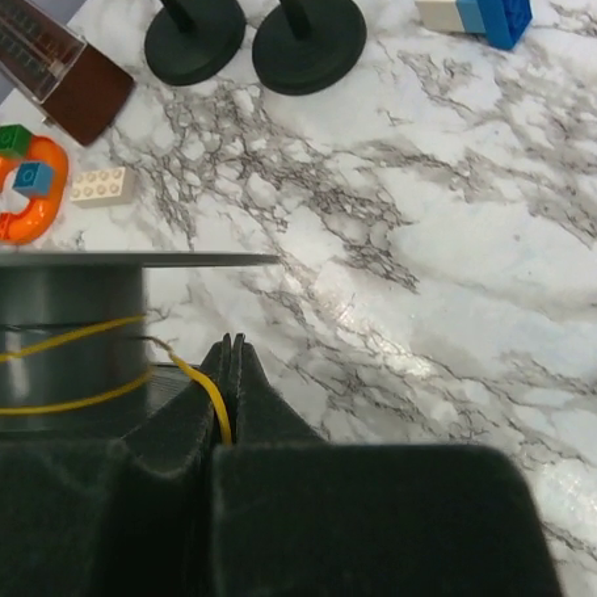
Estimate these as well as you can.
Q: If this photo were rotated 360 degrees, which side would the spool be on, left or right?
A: left
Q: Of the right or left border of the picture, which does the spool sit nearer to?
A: left
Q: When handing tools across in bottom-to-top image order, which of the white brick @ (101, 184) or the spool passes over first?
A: the spool
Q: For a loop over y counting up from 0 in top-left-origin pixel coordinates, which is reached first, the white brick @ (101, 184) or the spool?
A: the white brick
